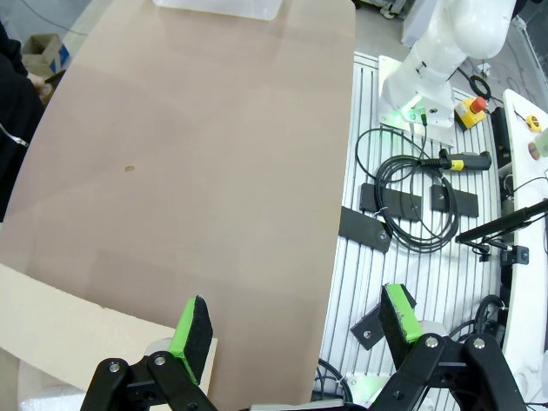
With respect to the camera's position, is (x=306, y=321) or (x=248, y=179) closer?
(x=306, y=321)

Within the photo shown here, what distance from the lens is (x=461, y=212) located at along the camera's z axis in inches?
27.32

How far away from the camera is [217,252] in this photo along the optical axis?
0.469m

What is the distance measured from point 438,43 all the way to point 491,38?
5.40 inches

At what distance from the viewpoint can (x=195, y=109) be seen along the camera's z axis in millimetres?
531

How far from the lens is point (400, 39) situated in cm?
190.9

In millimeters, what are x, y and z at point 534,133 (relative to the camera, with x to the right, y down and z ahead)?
(840, -236, 747)

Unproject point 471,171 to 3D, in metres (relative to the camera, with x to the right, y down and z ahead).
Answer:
(0.532, -0.093, 0.734)

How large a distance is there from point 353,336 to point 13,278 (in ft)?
2.013

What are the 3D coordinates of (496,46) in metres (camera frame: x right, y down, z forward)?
(0.406, -0.293, 0.419)

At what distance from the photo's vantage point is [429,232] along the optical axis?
2.167 ft

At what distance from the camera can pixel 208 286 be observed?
0.453 metres

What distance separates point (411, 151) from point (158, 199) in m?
0.603

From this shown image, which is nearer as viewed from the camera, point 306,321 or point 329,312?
point 306,321

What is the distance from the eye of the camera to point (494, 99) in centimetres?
183.0

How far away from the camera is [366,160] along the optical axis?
710 mm

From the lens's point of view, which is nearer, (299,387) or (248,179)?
(299,387)

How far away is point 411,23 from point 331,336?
6.592 ft

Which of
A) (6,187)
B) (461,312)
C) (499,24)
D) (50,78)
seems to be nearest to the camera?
(499,24)

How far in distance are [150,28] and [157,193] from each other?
39.0 centimetres

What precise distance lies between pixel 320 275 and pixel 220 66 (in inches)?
16.75

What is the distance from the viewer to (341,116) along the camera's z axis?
563mm

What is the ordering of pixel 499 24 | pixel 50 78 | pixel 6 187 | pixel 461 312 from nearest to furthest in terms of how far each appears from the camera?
pixel 499 24 → pixel 6 187 → pixel 461 312 → pixel 50 78
